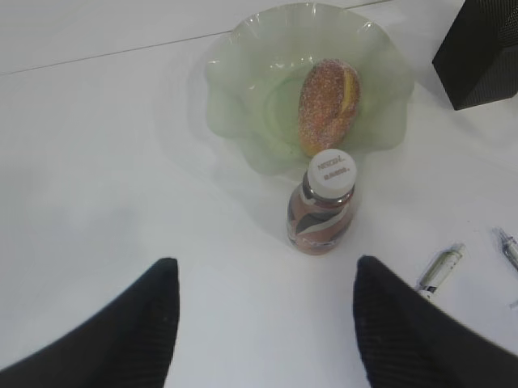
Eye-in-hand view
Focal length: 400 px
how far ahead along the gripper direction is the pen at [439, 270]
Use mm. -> 230
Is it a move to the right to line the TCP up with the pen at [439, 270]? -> Yes.
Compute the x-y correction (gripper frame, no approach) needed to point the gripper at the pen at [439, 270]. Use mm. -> 170 right and 147 down
